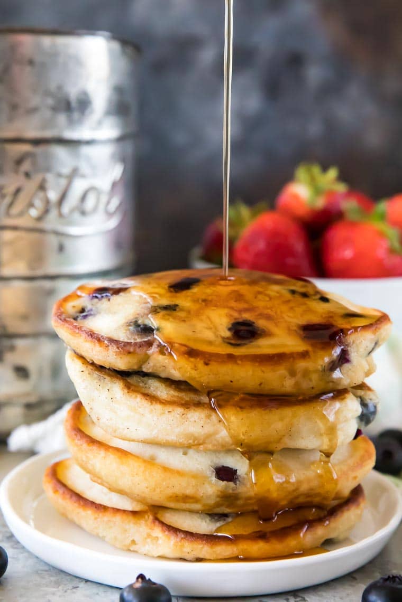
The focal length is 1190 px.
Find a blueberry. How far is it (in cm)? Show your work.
Pixel: (319, 331)
Edges: (302, 331), (338, 331)
Size in the image = 338 − 302 = 36 px
Actual size ≈ 1.2 cm
Distance = focal length × actual size / size in the image = 1190 × 1.2 / 36 = 39.7 cm
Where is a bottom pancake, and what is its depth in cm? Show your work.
Pixel: (190, 542)
Edges: (51, 501), (342, 537)
Size in the image = √((342 − 51)² + (537 − 501)²) = 293 px
Actual size ≈ 9.3 cm
Distance = focal length × actual size / size in the image = 1190 × 9.3 / 293 = 37.8 cm
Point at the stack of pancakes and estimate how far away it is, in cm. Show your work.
Pixel: (215, 414)
Edges: (65, 421), (374, 407)
Size in the image = √((374 − 65)² + (421 − 407)²) = 309 px
Actual size ≈ 9.7 cm
Distance = focal length × actual size / size in the image = 1190 × 9.7 / 309 = 37.4 cm
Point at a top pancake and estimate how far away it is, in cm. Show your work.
Pixel: (224, 330)
Edges: (53, 315), (378, 344)
Size in the image = √((378 − 53)² + (344 − 315)²) = 326 px
Actual size ≈ 10.3 cm
Distance = focal length × actual size / size in the image = 1190 × 10.3 / 326 = 37.6 cm
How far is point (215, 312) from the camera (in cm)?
38.0
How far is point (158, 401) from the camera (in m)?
0.368
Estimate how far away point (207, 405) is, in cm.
36.7
